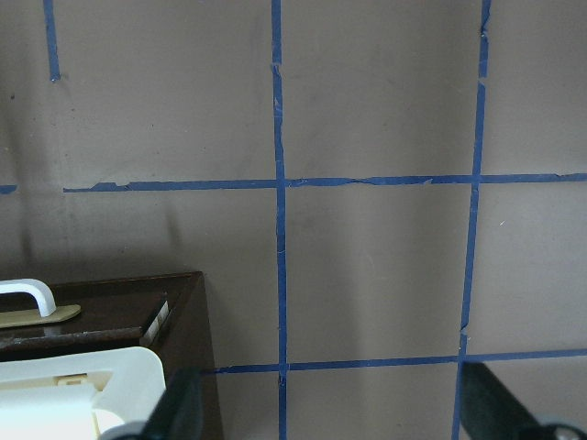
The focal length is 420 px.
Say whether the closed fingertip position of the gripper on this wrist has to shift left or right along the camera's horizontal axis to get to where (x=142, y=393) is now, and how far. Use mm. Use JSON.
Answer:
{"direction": "left", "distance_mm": 112}

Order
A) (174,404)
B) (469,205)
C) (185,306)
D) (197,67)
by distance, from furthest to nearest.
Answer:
(469,205), (197,67), (185,306), (174,404)

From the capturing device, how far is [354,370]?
559mm

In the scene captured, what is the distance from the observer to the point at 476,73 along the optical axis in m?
0.49

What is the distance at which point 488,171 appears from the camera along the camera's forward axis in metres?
0.52

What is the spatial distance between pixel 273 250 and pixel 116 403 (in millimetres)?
289

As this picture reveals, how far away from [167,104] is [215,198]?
0.387 feet

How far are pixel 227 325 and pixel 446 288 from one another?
0.28 metres

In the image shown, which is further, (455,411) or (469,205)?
(455,411)

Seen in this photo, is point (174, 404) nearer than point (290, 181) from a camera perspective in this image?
Yes

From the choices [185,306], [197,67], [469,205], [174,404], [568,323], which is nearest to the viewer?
[174,404]

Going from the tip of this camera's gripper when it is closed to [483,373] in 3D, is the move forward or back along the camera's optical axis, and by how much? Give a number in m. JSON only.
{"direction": "back", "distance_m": 0.027}

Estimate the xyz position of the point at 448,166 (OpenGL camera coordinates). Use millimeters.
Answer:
(181, 62, -514)

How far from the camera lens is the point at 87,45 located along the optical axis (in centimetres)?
45.8

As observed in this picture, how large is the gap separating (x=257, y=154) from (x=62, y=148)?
0.22 m

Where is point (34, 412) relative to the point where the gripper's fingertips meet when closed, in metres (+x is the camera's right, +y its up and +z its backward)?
(-0.167, -0.056, -0.090)

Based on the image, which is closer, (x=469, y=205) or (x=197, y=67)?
(x=197, y=67)

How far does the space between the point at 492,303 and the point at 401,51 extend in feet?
1.11

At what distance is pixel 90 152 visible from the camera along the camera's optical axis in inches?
18.91

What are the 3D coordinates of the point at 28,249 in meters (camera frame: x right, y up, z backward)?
(-0.317, -0.038, -0.497)

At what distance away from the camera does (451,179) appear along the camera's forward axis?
51.7 cm

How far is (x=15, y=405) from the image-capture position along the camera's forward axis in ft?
0.83

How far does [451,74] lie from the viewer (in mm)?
492

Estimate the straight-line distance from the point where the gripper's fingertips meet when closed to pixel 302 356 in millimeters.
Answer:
408

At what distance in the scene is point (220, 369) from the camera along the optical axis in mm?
545

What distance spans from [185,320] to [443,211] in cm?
32.8

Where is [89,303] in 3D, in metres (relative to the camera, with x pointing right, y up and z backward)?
(-0.199, -0.083, -0.403)
